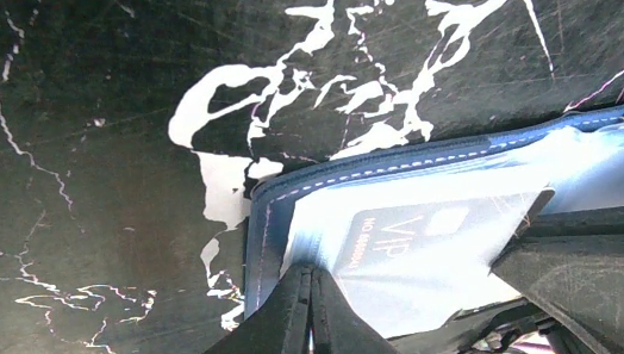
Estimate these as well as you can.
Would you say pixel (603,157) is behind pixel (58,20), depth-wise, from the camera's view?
Yep

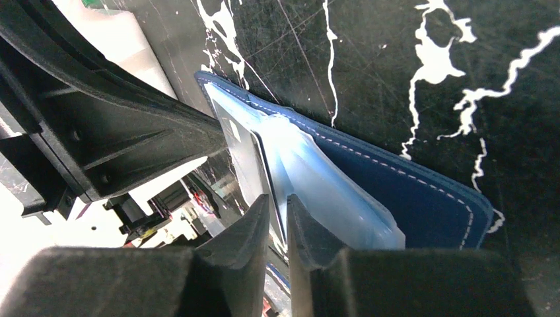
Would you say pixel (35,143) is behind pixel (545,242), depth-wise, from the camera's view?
Yep

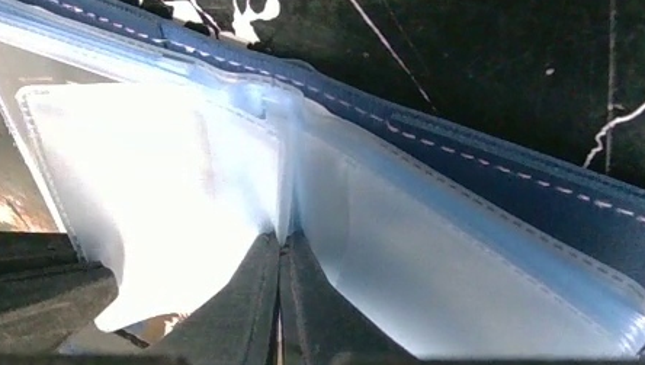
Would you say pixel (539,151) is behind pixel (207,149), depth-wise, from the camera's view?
Nope

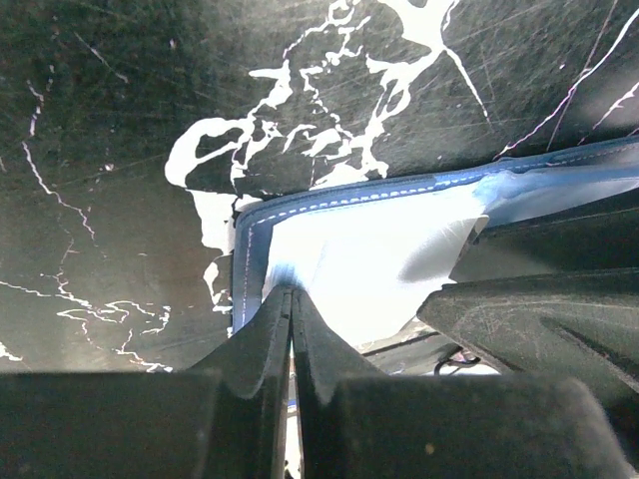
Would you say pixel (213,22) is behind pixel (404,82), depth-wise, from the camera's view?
Nope

